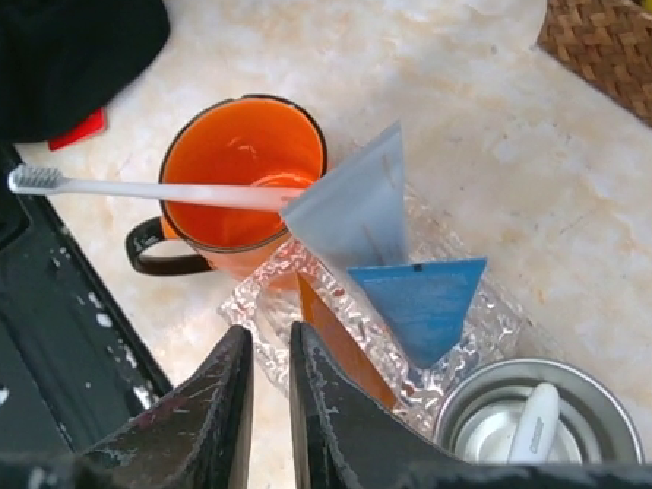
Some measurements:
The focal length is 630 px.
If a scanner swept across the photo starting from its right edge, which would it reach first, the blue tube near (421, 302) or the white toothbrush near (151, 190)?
the blue tube
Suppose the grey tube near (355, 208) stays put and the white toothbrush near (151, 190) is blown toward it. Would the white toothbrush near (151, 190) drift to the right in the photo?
yes
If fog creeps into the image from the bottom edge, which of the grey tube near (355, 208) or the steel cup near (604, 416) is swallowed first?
the steel cup
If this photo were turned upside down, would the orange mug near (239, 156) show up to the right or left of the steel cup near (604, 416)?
right
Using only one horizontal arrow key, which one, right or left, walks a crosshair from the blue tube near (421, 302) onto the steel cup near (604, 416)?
right
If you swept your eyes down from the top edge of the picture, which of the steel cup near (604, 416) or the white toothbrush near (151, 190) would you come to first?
the white toothbrush
